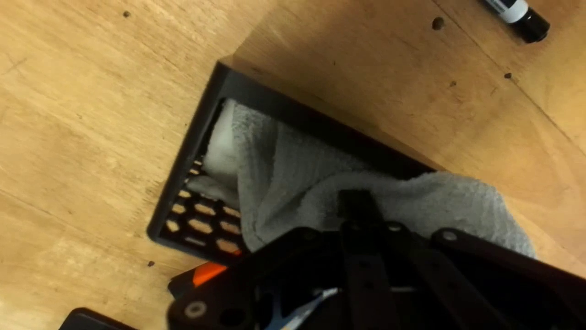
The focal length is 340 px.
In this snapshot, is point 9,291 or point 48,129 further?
point 9,291

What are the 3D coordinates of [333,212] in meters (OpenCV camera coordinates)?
(0.020, 0.023, 0.166)

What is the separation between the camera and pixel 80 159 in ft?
0.84

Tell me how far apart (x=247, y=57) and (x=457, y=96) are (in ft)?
0.57

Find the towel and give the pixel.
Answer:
[293,156]

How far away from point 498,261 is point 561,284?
16mm

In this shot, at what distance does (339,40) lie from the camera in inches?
9.88

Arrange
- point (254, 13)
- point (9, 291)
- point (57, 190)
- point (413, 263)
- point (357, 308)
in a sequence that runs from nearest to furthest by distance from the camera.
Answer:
1. point (357, 308)
2. point (413, 263)
3. point (254, 13)
4. point (57, 190)
5. point (9, 291)

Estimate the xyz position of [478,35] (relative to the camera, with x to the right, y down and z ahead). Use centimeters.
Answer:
(14.4, -10.3, 26.2)

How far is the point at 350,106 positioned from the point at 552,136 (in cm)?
19.1

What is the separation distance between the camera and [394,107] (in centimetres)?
27.4

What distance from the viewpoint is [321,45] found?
250 millimetres

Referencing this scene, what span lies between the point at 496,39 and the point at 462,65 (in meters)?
0.03

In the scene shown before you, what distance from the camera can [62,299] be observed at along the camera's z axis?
0.29 m

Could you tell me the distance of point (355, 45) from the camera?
25.4cm

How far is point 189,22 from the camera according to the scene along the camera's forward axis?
235mm

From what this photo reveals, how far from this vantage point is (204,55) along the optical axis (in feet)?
0.80

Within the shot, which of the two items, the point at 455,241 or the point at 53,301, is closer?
the point at 455,241
